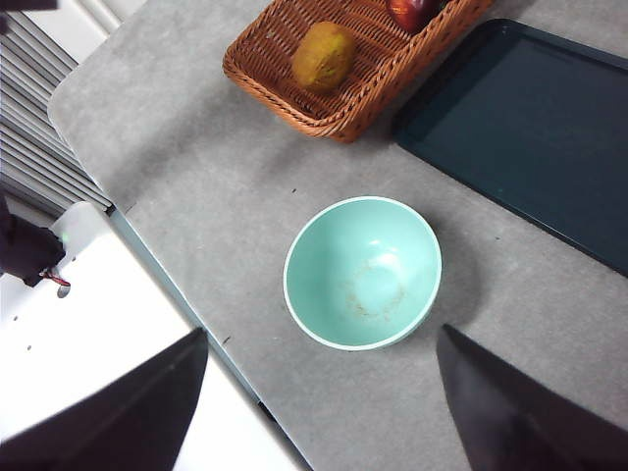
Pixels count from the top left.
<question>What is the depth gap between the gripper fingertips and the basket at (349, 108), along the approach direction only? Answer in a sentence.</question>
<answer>Looking down the gripper's axis, the fingertips are behind the basket by 28.8 centimeters.</answer>
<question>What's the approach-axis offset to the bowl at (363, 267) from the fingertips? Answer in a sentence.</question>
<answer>The gripper's remaining advance to be level with the bowl at (363, 267) is 23.8 centimeters.</answer>
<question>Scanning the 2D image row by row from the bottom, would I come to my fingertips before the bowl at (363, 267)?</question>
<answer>Yes.</answer>
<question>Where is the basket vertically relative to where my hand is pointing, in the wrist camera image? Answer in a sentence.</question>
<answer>From the hand camera's perspective, the basket is offset from the gripper centerline by 3.6 centimeters up.</answer>
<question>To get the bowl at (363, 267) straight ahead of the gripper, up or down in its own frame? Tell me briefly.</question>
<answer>The gripper should go down.</answer>
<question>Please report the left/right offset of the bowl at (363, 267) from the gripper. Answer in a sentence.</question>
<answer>The horizontal offset in the image from the tool tip to the bowl at (363, 267) is 3.5 centimeters to the right.</answer>
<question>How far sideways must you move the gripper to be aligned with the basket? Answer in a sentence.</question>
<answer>Laterally, the basket lies away from the gripper tips by 2.4 centimeters to the right.</answer>
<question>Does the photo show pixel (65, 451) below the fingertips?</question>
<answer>Yes.</answer>
